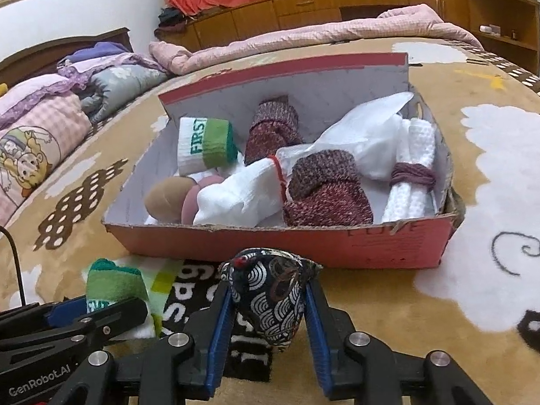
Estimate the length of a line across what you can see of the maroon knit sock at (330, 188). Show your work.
Actual size ≈ 5.1 cm
Edge pixels: (288, 188), (361, 188)
Apparent size = 361 - 288 = 73 px
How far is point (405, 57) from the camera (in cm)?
18.6
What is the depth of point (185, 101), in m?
0.281
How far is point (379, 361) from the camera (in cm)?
6.3
